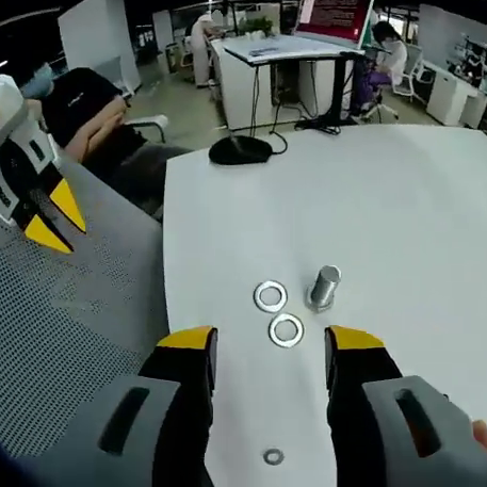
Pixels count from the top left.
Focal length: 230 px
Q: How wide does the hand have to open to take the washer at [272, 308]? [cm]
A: about 3.5 cm
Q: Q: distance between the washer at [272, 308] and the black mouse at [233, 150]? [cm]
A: about 26.9 cm
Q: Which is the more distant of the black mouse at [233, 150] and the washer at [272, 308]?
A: the black mouse
